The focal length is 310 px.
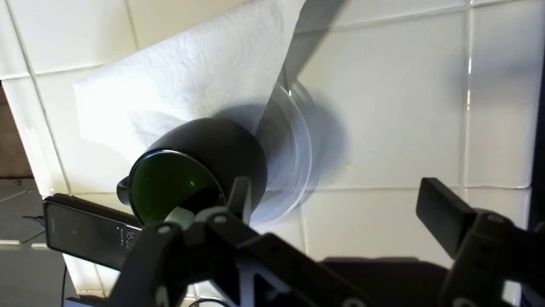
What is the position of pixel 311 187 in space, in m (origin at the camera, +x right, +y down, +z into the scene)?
(0.038, 0.034, 0.323)

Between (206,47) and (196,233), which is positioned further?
(206,47)

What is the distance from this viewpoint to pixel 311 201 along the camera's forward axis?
0.328 meters

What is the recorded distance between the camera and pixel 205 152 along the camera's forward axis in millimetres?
231

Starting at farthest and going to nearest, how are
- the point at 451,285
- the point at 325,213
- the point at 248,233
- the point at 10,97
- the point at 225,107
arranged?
1. the point at 10,97
2. the point at 325,213
3. the point at 225,107
4. the point at 248,233
5. the point at 451,285

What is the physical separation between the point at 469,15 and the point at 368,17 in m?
0.076

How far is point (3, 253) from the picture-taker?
2.892ft

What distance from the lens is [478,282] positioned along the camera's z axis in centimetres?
7.6

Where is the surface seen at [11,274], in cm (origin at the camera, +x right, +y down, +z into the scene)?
(-67.2, 30.5, 79.9)

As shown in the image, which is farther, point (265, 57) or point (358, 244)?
point (358, 244)

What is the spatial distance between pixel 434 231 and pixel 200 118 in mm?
211

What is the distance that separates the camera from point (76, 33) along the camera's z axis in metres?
0.341

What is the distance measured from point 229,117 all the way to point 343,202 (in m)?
0.144

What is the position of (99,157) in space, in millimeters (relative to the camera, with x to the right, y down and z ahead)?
(-216, 4, 384)

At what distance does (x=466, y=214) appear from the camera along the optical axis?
0.125m

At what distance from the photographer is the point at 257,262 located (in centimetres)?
8.7

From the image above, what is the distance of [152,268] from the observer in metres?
0.089

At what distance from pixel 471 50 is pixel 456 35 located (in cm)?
1.7

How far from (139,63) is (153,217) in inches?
5.42

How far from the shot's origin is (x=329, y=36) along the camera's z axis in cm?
27.6

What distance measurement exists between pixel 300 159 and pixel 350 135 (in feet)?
0.180

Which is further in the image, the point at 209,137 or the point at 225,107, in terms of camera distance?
the point at 225,107

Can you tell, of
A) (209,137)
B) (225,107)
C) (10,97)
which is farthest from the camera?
(10,97)
